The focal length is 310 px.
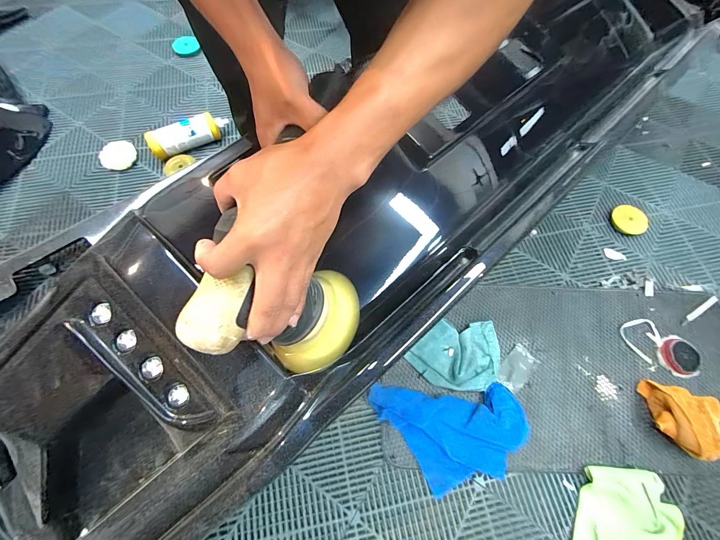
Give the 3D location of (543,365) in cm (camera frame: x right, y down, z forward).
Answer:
(45.6, 23.8, 77.8)

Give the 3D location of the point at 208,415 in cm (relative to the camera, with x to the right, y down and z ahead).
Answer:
(-17.4, 16.7, 36.1)

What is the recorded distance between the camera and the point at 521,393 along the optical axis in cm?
75.7

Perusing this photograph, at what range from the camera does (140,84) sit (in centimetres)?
113.2

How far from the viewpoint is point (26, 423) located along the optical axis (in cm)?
38.4

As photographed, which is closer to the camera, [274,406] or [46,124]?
[274,406]

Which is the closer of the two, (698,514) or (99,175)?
(698,514)

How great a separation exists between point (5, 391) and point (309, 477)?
0.536 meters

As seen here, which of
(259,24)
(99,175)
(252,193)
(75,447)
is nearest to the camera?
(252,193)

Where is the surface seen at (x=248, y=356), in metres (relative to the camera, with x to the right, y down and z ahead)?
(-0.118, 0.091, 0.330)

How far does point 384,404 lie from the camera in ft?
2.360

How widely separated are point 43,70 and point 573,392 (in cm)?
193.3

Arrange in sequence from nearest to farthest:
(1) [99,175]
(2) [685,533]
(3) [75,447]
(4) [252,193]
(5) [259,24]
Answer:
(4) [252,193] < (5) [259,24] < (3) [75,447] < (2) [685,533] < (1) [99,175]

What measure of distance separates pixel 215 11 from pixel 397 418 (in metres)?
0.737

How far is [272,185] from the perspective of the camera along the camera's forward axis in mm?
223

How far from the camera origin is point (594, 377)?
76.8 cm

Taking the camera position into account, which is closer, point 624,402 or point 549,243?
point 624,402

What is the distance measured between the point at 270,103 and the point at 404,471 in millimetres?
742

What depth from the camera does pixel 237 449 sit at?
32.2 centimetres

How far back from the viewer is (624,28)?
26.37 inches

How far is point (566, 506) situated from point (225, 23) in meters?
1.001

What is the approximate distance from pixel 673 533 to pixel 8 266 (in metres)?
1.628

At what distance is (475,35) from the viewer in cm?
22.8
